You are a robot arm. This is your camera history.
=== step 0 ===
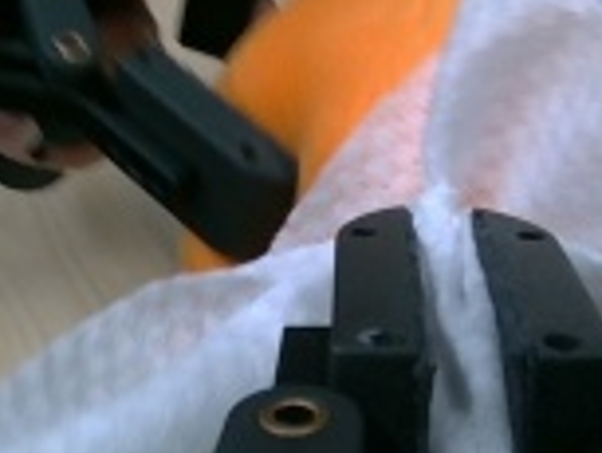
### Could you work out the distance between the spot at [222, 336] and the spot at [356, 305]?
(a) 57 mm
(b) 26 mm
b

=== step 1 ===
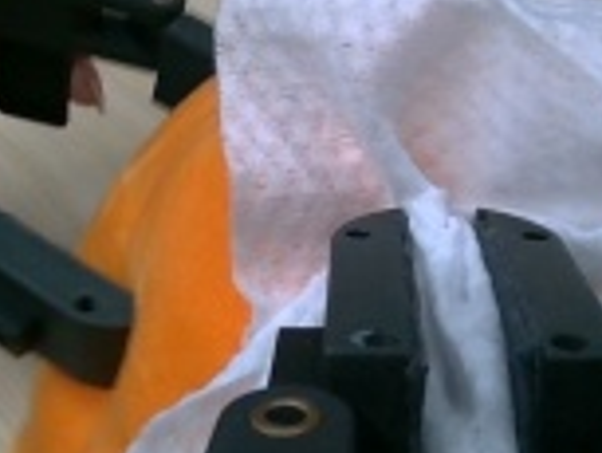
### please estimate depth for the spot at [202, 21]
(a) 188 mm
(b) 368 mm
a

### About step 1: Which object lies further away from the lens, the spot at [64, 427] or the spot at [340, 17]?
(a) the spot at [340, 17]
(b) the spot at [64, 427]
b

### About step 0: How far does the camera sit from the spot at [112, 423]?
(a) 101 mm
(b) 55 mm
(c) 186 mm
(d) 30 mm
a

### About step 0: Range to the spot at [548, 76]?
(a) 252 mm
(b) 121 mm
b

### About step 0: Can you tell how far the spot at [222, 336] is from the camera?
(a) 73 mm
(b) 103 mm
b

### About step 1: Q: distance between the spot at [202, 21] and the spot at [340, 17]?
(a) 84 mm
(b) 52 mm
a

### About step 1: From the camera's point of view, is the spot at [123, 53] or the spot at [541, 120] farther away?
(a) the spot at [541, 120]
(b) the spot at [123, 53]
b

